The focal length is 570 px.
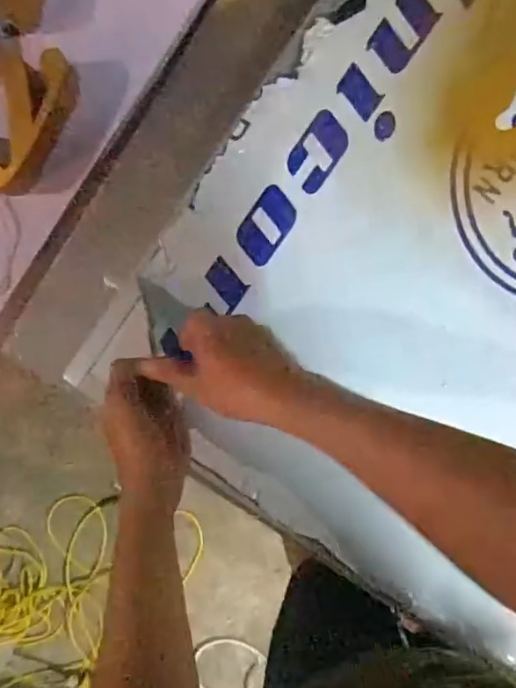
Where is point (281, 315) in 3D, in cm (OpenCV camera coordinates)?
(2.3, -2.7, 55.9)

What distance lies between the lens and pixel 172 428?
45.9 cm

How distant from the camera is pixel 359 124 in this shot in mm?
542

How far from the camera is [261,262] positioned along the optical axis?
55.4 cm

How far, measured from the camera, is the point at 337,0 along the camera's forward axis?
52.7 centimetres

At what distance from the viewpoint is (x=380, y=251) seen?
555mm

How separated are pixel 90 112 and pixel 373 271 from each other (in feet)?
1.050

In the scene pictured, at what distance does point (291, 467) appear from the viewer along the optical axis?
1.884ft

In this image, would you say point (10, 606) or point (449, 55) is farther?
point (10, 606)

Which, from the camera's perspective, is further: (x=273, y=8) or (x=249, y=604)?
(x=249, y=604)

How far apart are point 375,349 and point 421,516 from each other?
0.778ft

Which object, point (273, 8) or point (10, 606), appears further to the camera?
point (10, 606)

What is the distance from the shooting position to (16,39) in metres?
0.542

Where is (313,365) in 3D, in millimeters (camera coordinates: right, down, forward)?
(55, 23, 561)

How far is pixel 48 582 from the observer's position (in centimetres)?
136.5

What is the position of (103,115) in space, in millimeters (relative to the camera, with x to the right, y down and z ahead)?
(-154, -225, 573)

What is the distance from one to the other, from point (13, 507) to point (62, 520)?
12.2cm

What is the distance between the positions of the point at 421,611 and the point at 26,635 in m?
1.150

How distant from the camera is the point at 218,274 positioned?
553 millimetres

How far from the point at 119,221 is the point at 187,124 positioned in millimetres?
119

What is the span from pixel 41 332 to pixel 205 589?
1010mm
